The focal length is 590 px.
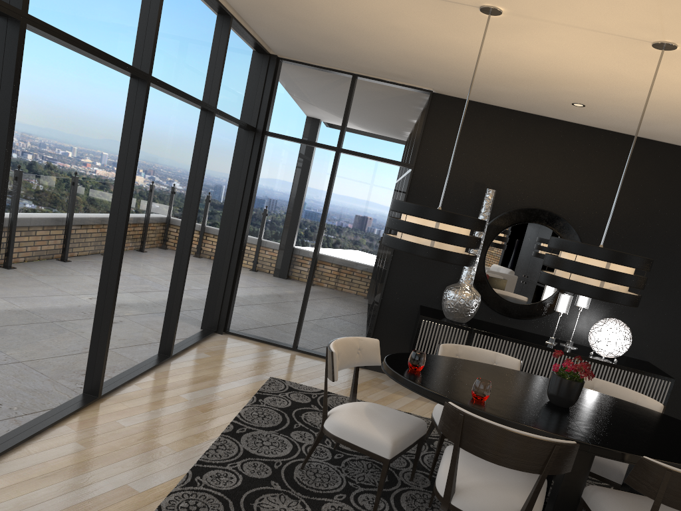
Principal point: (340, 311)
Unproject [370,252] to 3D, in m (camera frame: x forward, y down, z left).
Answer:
(5.76, -0.58, -0.30)

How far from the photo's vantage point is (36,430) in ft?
10.6

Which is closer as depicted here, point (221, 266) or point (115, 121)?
point (115, 121)

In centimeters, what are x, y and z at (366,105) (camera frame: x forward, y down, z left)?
(553, -194, -24)

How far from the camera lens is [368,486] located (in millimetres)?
3484

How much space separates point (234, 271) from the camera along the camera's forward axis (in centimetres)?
583

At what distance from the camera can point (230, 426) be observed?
3.85m

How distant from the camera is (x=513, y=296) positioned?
565 cm

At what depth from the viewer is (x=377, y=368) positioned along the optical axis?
19.5 feet

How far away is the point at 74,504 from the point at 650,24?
3510 millimetres

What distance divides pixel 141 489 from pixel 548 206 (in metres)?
4.32

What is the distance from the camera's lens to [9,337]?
9.37 feet

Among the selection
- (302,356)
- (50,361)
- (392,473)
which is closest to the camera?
(50,361)

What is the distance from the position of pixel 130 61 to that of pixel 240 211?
249 centimetres

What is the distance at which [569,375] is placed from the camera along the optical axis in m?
3.31

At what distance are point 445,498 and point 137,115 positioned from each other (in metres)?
2.75

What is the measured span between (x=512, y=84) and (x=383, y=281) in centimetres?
213

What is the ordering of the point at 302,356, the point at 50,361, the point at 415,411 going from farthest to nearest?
1. the point at 302,356
2. the point at 415,411
3. the point at 50,361

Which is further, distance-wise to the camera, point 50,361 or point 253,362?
point 253,362

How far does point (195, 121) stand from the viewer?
4338 millimetres

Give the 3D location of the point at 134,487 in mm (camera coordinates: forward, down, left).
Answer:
(2946, 881, 1033)

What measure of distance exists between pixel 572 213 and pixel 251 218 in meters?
3.08

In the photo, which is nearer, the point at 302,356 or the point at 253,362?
the point at 253,362
